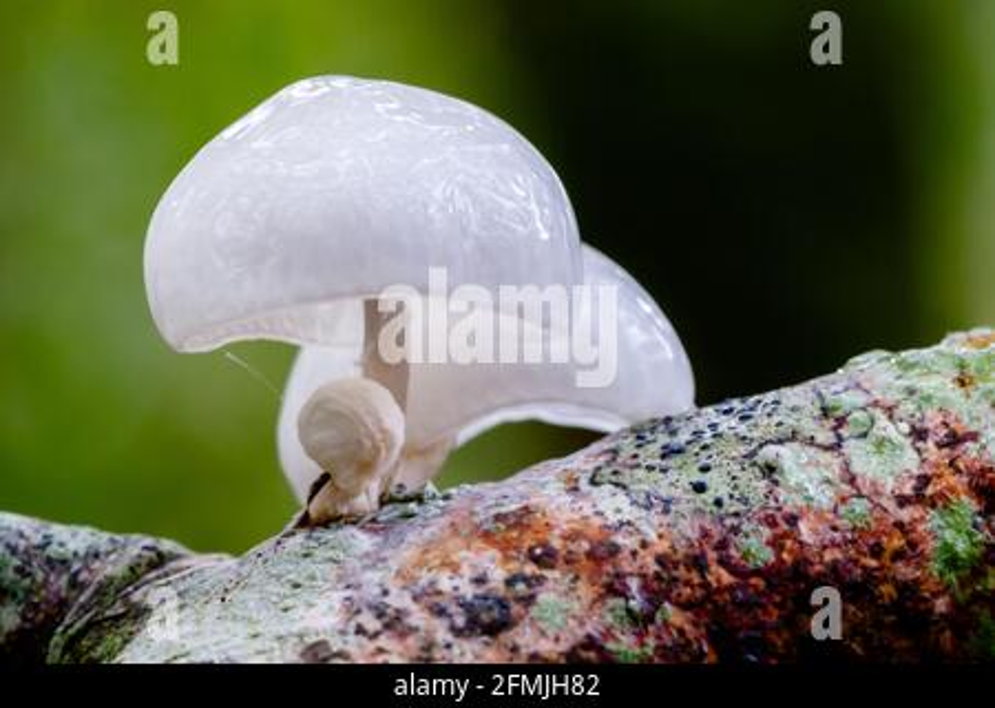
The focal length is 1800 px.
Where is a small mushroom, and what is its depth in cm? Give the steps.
Pixel: (352, 242)
Endpoints: (171, 344), (529, 144)
Size in pixels = √((529 − 171)² + (344 − 144)²) = 410 px
Actual size ≈ 3.7 cm
Depth = focal length × actual size / size in pixels = 1800 × 3.7 / 410 = 16.2 cm
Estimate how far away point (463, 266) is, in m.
0.160
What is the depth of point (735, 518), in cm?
16.1
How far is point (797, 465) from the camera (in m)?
0.164
